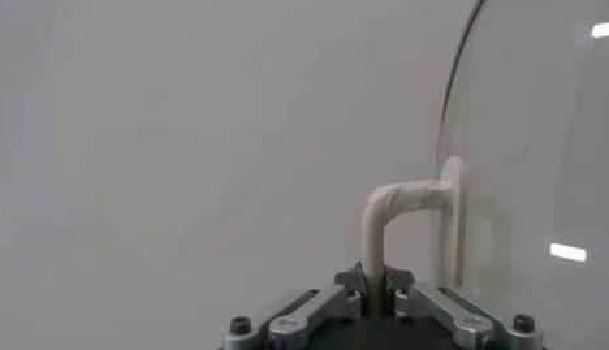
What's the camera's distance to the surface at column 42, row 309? Depth: 67.5 cm.
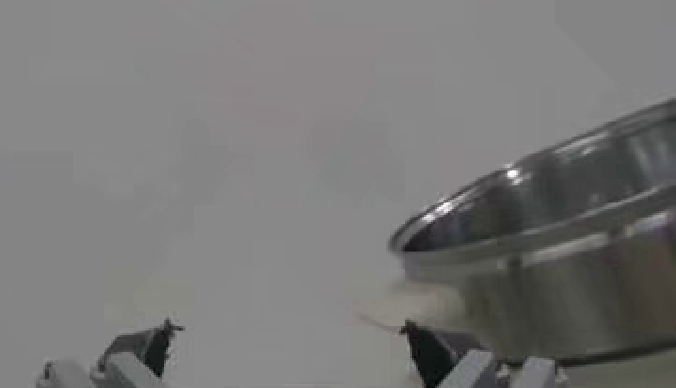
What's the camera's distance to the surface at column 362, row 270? Depth: 68.6 cm.
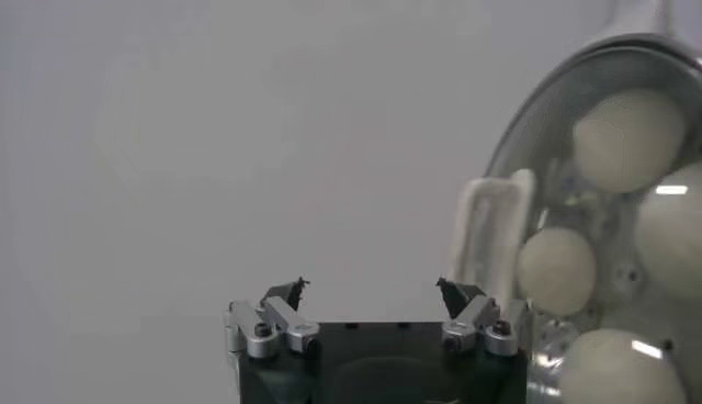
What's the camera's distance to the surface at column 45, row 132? Depth: 51.2 cm.
